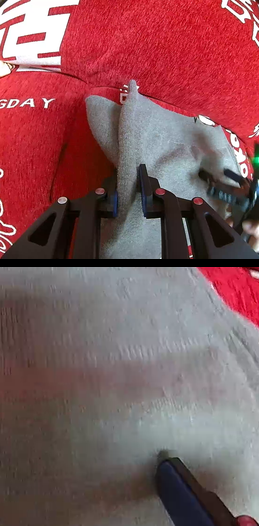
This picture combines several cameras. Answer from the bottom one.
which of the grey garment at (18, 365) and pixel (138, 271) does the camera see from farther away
pixel (138, 271)
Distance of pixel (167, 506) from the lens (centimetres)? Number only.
11.3
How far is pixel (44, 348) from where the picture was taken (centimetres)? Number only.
13.9
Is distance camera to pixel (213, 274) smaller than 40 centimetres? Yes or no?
Yes.
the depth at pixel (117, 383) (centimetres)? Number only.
14.1
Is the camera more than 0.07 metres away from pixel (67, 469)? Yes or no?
Yes.
